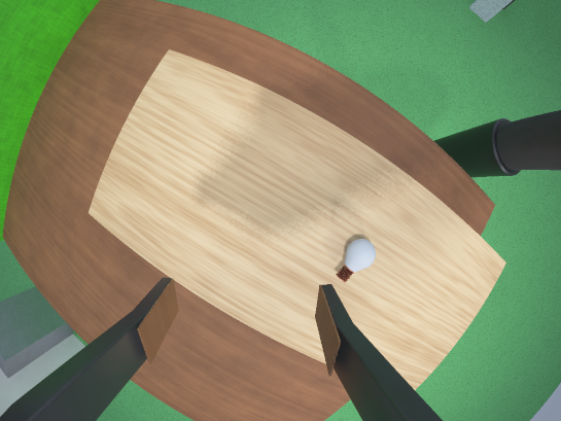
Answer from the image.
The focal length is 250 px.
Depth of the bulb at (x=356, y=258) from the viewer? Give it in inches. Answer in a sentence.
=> I'd say 10.5 inches.
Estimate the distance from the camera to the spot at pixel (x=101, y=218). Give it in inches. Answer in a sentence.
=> The camera is 12.3 inches from the spot at pixel (x=101, y=218).
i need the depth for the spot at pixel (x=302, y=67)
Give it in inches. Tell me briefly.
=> About 11.2 inches.
